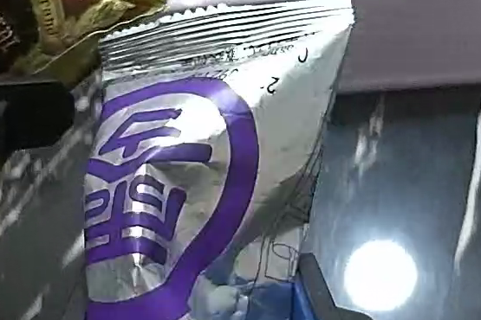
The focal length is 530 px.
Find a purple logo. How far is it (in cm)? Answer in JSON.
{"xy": [133, 213], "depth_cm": 8.6}
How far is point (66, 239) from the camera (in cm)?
22.9
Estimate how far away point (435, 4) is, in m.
0.231
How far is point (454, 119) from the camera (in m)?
0.240
